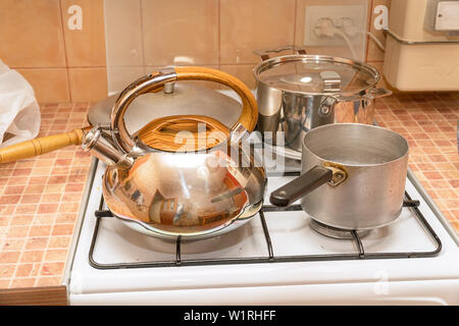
1. Before I do anything, I need to know how wide the aluminium saucepan is. (in m)
About 0.15 m
2. How do the black stove grate and the pot glass lid compare in size? Which is bigger?
The black stove grate
3. depth from camera for the pot glass lid
(in m)
About 1.48 m
